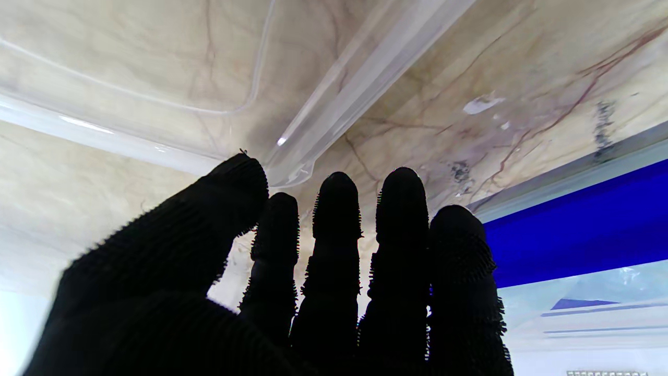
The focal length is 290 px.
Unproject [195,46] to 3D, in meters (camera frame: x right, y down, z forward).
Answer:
(-0.038, -0.044, 0.083)

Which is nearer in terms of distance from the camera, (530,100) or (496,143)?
(530,100)

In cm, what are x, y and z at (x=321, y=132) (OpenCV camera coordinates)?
(-0.2, -2.6, 11.4)

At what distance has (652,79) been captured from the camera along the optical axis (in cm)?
8.7

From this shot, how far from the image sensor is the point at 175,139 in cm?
12.0

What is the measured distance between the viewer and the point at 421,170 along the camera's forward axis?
0.444 ft

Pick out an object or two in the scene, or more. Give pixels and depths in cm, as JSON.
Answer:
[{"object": "blue crate handle", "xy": [574, 230], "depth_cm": 11.6}]

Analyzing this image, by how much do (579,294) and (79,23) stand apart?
0.285 metres

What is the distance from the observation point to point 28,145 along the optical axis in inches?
5.01

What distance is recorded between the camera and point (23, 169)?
14.5 centimetres

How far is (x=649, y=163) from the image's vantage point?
11.1cm

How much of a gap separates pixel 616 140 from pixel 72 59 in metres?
0.198

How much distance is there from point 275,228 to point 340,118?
0.169 ft

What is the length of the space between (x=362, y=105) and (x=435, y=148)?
0.133 ft

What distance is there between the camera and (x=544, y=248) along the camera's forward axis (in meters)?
0.124

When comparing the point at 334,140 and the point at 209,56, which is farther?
the point at 334,140

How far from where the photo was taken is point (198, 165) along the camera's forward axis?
13.7cm

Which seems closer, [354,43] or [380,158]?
[354,43]
